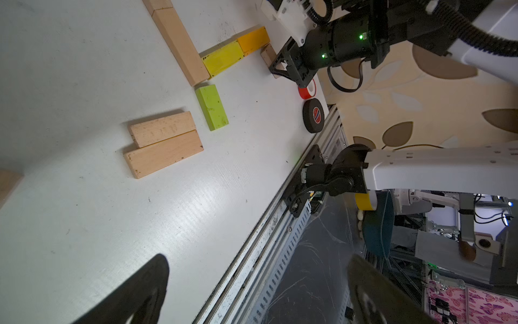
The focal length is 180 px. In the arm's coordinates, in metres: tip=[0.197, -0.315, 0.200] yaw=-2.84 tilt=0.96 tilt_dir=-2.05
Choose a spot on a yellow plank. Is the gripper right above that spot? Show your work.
Yellow plank: pixel (220, 60)
Going straight down, the gripper lands at: (153, 222)
Offset right in the picture ~ 0.071 m
Offset up in the picture ~ 0.228 m
Picture right, in the arm's axes = (cos(yaw), sin(yaw)) = (cos(-2.84), sin(-2.84)) = (-0.955, -0.297)
Picture up, in the arm's axes = (-sin(yaw), cos(yaw)) = (0.297, -0.955)
Move = offset right * picture right + offset up * picture up = 0.071 * (-0.955, -0.297) + 0.228 * (0.297, -0.955) = (0.000, -0.239) m
Target = tip + move = (0.197, -0.315) + (0.000, -0.239) = (0.197, -0.554) m
Length of the move = sqrt(0.000**2 + (-0.239)**2) = 0.239 m
Lined up (within 0.02 m)? 0.239 >= 0.02, so no
